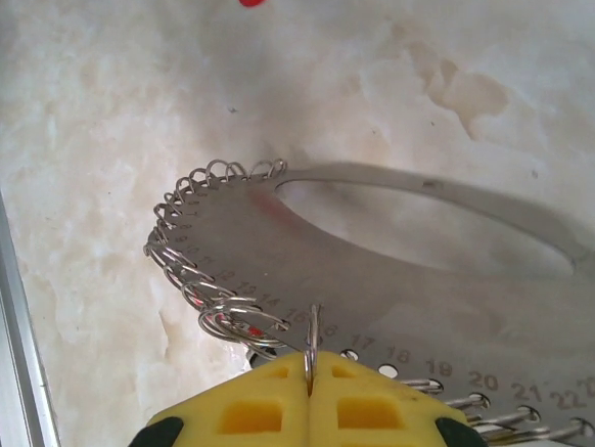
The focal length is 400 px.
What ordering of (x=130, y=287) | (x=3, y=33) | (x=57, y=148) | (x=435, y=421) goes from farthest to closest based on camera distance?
1. (x=3, y=33)
2. (x=57, y=148)
3. (x=130, y=287)
4. (x=435, y=421)

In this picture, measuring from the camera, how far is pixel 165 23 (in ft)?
0.91

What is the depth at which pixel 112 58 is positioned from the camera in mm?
287

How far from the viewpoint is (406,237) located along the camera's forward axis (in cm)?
18.3

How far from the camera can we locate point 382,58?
8.30 inches

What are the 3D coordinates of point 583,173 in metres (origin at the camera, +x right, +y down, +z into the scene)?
(0.120, -0.021, 0.164)

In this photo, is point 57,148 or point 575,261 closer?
point 575,261

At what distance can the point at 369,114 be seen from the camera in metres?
0.20

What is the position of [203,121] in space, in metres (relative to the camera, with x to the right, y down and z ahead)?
(-0.056, -0.061, 0.243)

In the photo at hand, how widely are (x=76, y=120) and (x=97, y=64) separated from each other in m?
0.04

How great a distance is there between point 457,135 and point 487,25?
6.1 cm

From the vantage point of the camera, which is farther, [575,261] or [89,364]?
[89,364]

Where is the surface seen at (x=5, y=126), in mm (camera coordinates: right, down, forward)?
(-223, -74, 310)

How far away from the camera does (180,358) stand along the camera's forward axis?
0.684 ft

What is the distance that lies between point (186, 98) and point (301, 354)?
0.684ft

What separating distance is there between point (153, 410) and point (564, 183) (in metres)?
0.22

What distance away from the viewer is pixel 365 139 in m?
0.20

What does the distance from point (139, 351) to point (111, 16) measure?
0.24 m

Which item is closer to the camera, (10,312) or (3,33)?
(10,312)

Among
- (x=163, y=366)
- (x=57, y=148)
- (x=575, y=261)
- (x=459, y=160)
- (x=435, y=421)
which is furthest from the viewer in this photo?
(x=57, y=148)

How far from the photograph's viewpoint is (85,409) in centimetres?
22.0

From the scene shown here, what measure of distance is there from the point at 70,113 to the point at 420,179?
0.25 meters

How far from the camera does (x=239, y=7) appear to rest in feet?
0.84
